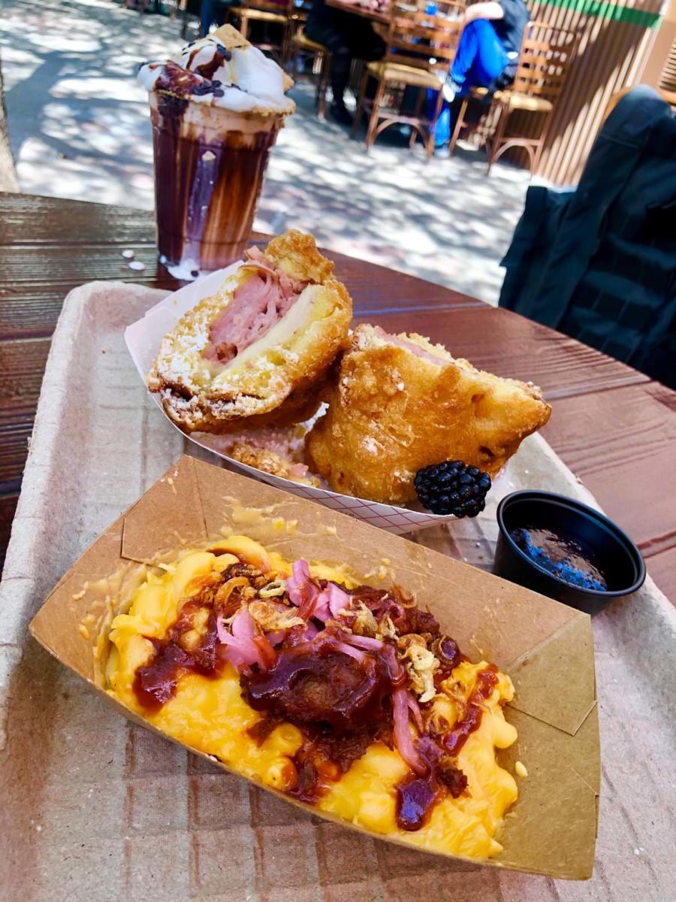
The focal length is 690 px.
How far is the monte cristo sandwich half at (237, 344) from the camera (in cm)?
35.0
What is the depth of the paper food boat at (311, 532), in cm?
26.6
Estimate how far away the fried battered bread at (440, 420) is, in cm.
33.6
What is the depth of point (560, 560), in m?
0.329
